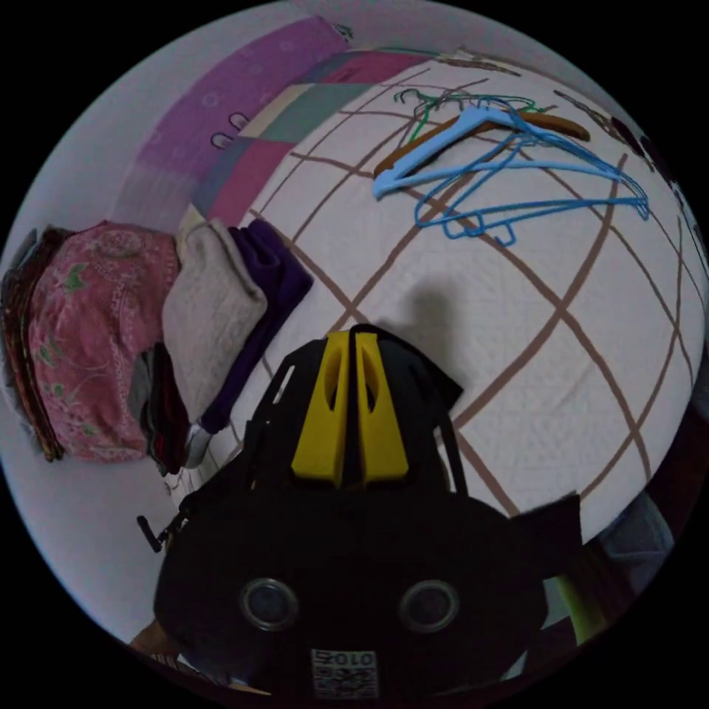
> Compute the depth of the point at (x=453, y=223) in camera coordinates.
Approximately 0.200 meters
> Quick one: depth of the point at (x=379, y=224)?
Approximately 0.246 meters
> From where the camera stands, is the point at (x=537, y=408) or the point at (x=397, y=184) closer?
The point at (x=537, y=408)
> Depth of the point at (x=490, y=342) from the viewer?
Approximately 0.188 meters
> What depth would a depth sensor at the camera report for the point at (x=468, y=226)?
Approximately 0.192 meters
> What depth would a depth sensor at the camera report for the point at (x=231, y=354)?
Approximately 0.290 meters
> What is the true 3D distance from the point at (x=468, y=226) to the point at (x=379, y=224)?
Approximately 0.117 meters
